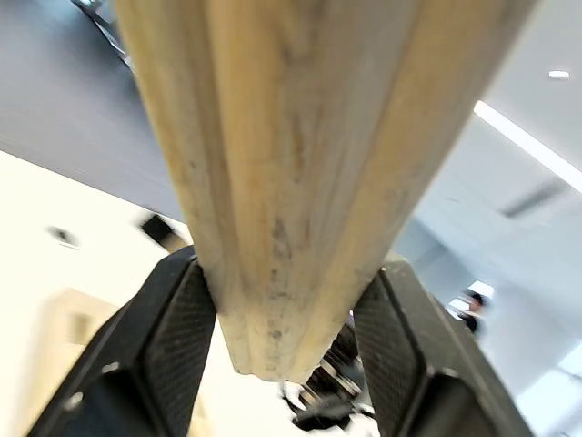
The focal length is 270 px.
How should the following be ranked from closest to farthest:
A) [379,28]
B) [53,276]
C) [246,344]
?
[379,28] < [246,344] < [53,276]

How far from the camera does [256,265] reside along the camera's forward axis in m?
0.064

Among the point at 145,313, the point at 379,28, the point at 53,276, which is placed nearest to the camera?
the point at 379,28

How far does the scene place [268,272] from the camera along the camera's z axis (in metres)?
0.065

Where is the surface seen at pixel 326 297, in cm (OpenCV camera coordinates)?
(0.9, 1.7, 7.2)

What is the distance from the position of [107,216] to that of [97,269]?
0.138 metres

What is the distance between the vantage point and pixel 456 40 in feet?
0.111

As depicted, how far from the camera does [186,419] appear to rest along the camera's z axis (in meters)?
0.069

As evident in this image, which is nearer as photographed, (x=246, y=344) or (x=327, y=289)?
(x=327, y=289)

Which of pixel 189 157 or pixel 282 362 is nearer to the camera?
pixel 189 157

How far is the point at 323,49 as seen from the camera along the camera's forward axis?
0.111ft

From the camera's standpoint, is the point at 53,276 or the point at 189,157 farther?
the point at 53,276

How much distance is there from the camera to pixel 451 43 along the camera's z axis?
0.034 metres

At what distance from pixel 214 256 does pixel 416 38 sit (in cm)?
5.5

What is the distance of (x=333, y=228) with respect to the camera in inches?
2.20

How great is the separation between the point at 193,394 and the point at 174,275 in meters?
0.032

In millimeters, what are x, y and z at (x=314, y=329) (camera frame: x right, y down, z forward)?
(7, 30, 86)

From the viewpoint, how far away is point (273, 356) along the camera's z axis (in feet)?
0.331

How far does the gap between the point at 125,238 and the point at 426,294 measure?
1.710 feet

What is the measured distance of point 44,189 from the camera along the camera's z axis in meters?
0.397

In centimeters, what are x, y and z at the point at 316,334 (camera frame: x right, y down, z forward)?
(0.9, 3.3, 8.9)

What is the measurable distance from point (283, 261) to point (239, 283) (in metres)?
0.016

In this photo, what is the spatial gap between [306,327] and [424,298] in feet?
0.122
